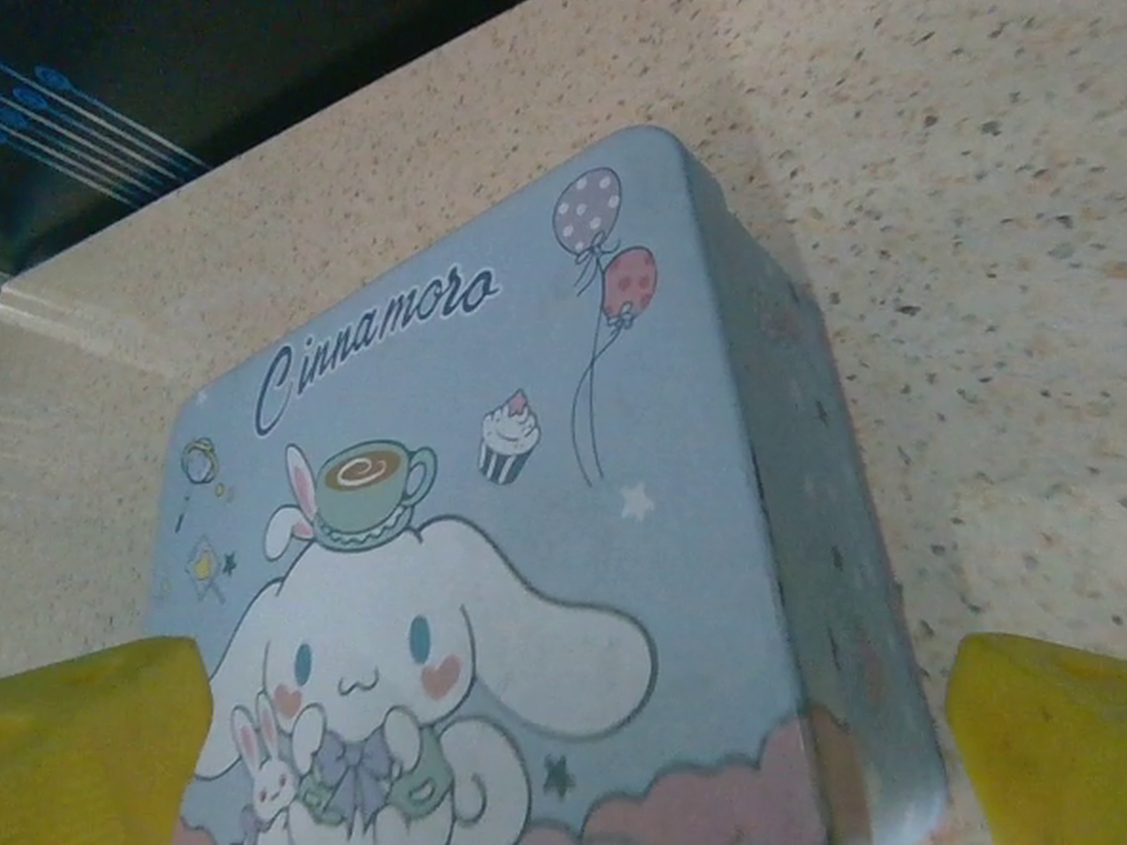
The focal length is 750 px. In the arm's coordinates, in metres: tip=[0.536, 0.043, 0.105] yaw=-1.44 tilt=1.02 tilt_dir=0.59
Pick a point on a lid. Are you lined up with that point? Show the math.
Lid: pixel (526, 562)
Going straight down, the gripper lands at: (639, 677)
Offset right in the picture ≈ -0.021 m
Offset up in the picture ≈ 0.018 m
Picture right, in the arm's axes = (cos(yaw), sin(yaw)) = (cos(-1.44), sin(-1.44)) = (0.130, -0.991)
Picture up, in the arm's axes = (-sin(yaw), cos(yaw)) = (0.991, 0.130)
Move = offset right × picture right + offset up × picture up = -0.021 × (0.130, -0.991) + 0.018 × (0.991, 0.130) = (0.015, 0.023) m
New position = tip + move = (0.536, 0.043) + (0.015, 0.023) = (0.551, 0.066) m
Distance to move = √(0.015² + 0.023²) = 0.027 m
Lined up (within 0.02 m)? 0.027 ≥ 0.02, so no
